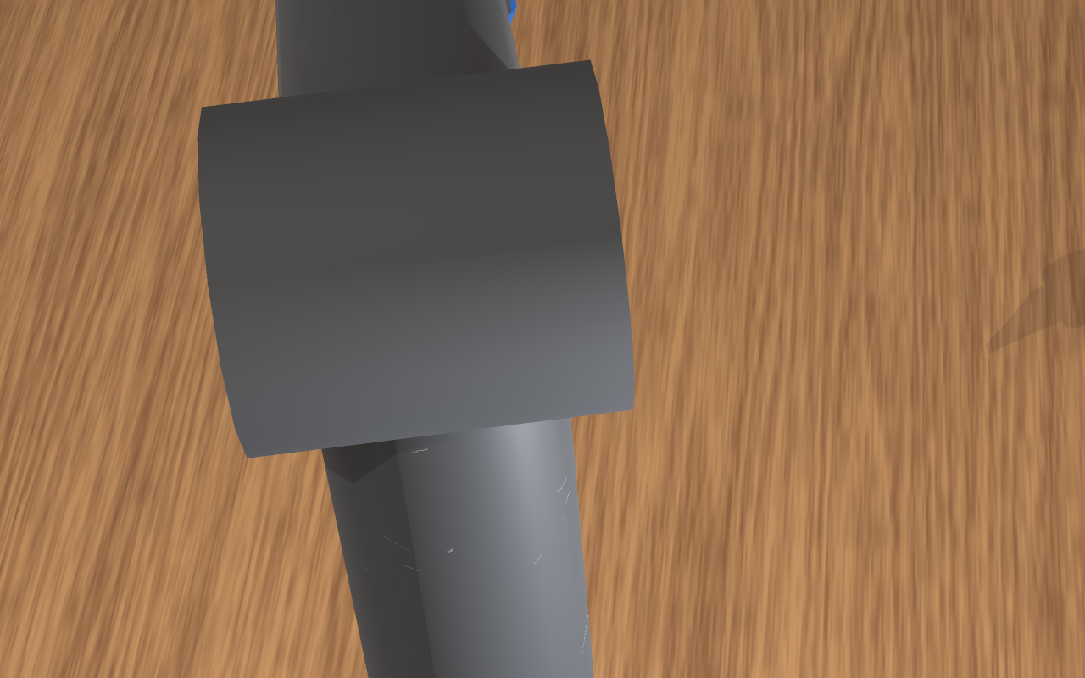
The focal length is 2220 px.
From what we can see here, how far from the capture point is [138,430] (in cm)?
200.5

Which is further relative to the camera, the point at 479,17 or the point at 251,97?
the point at 251,97

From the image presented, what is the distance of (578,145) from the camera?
0.61m

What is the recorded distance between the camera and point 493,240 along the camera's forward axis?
1.975 ft

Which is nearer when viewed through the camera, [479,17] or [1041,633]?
[479,17]

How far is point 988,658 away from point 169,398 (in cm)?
76.4

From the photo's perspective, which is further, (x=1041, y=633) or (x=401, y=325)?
(x=1041, y=633)

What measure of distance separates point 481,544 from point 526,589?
0.03 m

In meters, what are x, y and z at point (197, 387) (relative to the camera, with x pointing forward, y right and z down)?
(2.031, -0.315, 0.045)

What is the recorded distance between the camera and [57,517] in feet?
6.41

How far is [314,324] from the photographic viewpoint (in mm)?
604

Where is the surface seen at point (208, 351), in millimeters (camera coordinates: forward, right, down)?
(2055, -309, 11)

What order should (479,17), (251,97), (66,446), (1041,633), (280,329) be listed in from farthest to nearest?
(251,97) → (66,446) → (1041,633) → (479,17) → (280,329)

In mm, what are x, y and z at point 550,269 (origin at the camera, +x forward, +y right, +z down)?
(604, 2, -19)

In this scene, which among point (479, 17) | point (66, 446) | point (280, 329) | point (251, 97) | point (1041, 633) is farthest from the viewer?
point (251, 97)

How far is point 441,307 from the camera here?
23.81 inches

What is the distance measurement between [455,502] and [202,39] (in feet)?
5.59

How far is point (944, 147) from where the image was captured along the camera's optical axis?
7.077ft

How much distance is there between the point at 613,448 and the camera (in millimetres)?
1966

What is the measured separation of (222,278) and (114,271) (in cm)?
155.4

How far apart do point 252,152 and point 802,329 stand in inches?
57.35

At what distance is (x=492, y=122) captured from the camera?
615mm

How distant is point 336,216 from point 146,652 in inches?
52.26
